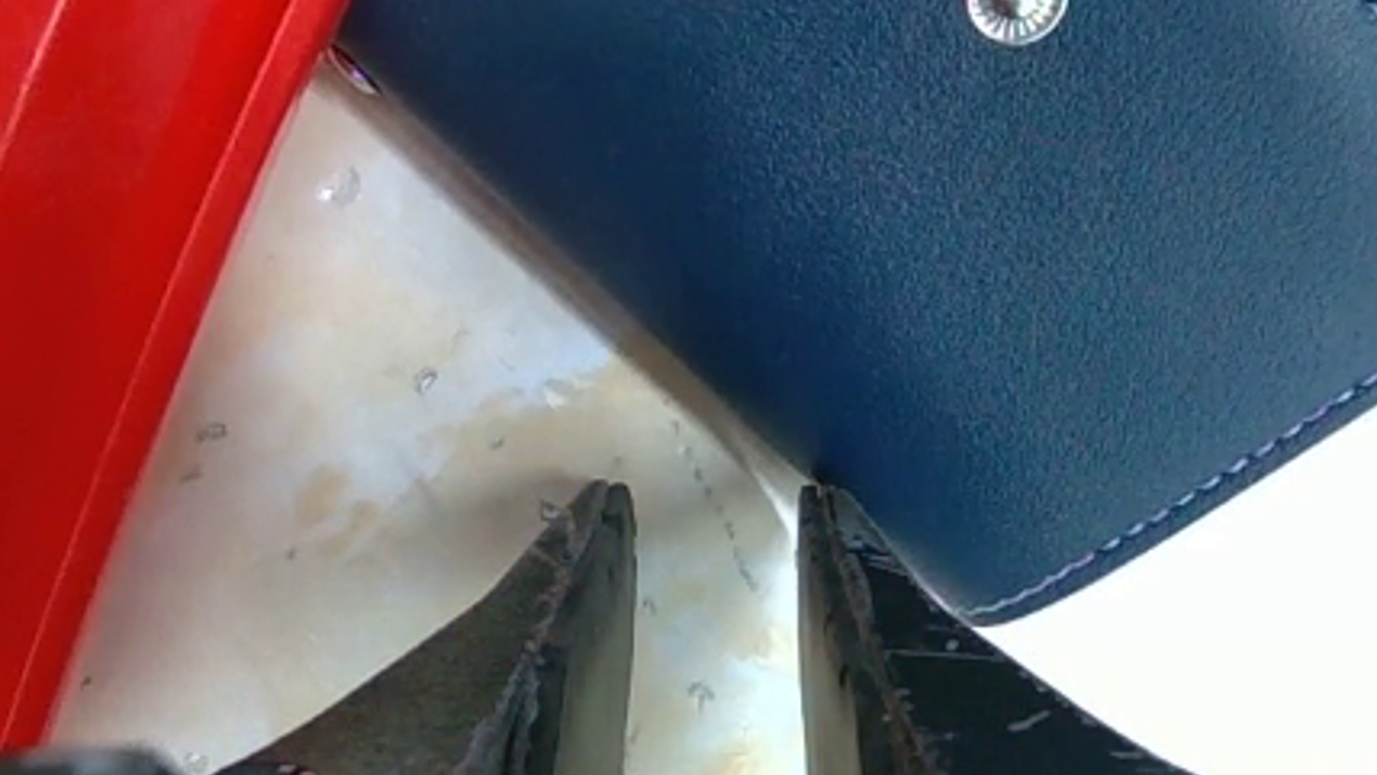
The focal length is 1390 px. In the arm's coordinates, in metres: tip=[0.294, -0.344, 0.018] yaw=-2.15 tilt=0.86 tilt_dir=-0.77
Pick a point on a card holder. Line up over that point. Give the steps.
Card holder: pixel (870, 8)
Going straight down, the gripper lands at: (693, 513)
Error right in the picture ≈ 0.009 m
Error up in the picture ≈ 0.050 m
Picture right, in the arm's axes = (cos(yaw), sin(yaw)) = (cos(-2.15), sin(-2.15)) = (-0.547, -0.837)
Picture up, in the arm's axes = (-sin(yaw), cos(yaw)) = (0.837, -0.547)
Move = error right × picture right + error up × picture up = 0.009 × (-0.547, -0.837) + 0.050 × (0.837, -0.547) = (0.037, -0.035) m
Goal = tip + move = (0.294, -0.344) + (0.037, -0.035) = (0.331, -0.379) m
Distance to move = √(0.037² + (-0.035)²) = 0.051 m
Lined up before moving (within 0.02 m)? 0.051 ≥ 0.02, so no
